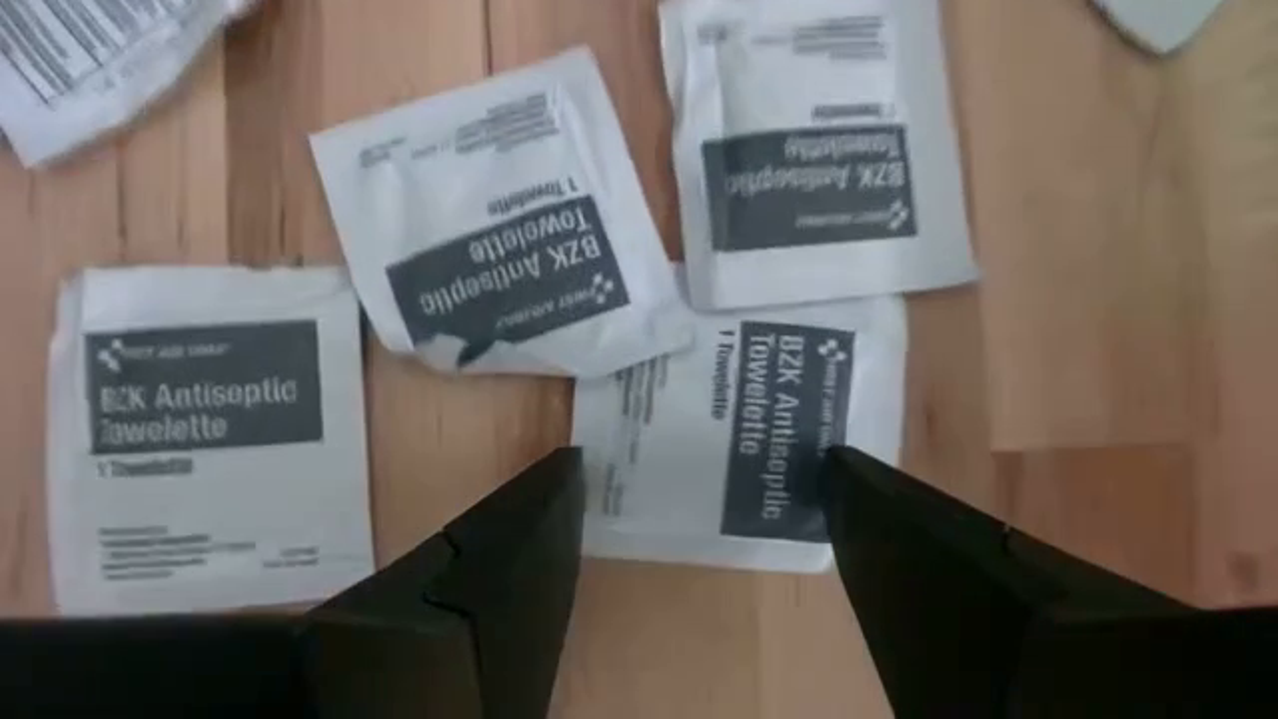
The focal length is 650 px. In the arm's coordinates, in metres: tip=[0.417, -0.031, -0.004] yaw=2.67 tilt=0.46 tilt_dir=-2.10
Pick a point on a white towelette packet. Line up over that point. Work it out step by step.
White towelette packet: at (743, 444)
Spot straight below the gripper: (710, 469)
Offset right in the image ~ 0.006 m
Offset up in the image ~ 0.004 m
Image right, in the arm's axes = (cos(yaw), sin(yaw)) = (cos(2.67), sin(2.67)) = (-0.891, 0.454)
Image up, in the arm's axes = (-sin(yaw), cos(yaw)) = (-0.454, -0.891)
Move = offset right * image right + offset up * image up = 0.006 * (-0.891, 0.454) + 0.004 * (-0.454, -0.891) = (-0.007, -0.001) m
New position = tip + move = (0.417, -0.031) + (-0.007, -0.001) = (0.410, -0.032) m
Distance to move = sqrt((-0.007)**2 + (-0.001)**2) = 0.007 m
Lined up before the move (within 0.02 m)? 0.007 < 0.02, so yes
